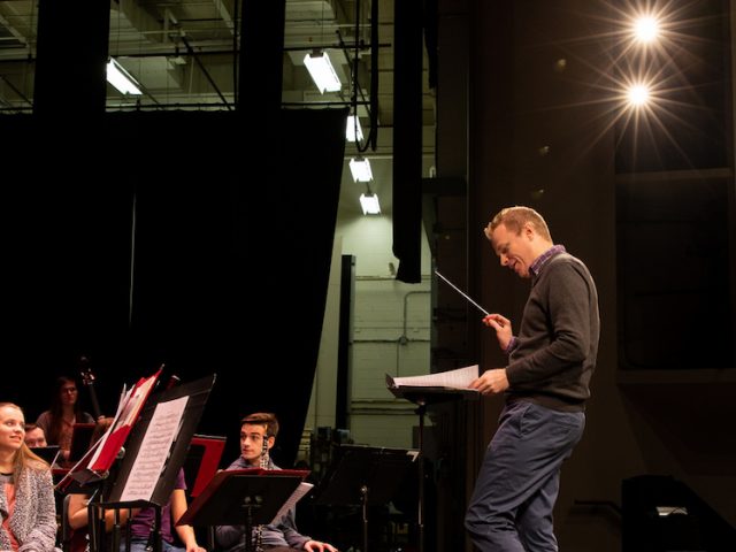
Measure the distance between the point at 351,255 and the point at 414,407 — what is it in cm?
262

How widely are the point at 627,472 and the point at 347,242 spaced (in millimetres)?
10869

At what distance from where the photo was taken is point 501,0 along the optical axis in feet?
16.4

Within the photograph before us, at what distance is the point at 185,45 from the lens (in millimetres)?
11664

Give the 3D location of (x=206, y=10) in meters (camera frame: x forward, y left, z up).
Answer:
(11.82, 2.03, 3.34)

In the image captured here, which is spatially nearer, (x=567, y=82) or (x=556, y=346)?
(x=556, y=346)

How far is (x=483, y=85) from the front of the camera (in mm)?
4984

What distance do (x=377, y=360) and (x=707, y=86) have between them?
1058 cm

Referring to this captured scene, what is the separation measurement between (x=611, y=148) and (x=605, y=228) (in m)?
0.39

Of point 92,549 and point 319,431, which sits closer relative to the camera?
point 92,549

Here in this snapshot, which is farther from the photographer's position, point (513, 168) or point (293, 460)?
point (293, 460)

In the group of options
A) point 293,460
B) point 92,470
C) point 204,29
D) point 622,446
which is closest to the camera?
point 92,470

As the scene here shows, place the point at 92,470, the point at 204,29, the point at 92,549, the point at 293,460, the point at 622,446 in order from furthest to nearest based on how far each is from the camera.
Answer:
the point at 204,29 > the point at 293,460 > the point at 622,446 > the point at 92,549 > the point at 92,470

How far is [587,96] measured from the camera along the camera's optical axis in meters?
4.70

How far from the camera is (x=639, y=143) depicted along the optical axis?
15.1 ft

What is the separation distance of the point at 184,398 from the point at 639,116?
3.04 metres

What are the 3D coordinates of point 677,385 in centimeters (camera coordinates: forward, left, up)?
(423, -139, -49)

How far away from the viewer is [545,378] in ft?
9.49

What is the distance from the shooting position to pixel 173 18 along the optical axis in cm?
1163

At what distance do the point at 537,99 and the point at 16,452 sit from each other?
300 centimetres

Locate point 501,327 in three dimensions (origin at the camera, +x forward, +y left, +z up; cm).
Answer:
(349, -50, -19)

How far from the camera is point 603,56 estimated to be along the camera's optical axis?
15.3ft

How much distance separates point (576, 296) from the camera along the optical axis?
2.92 meters
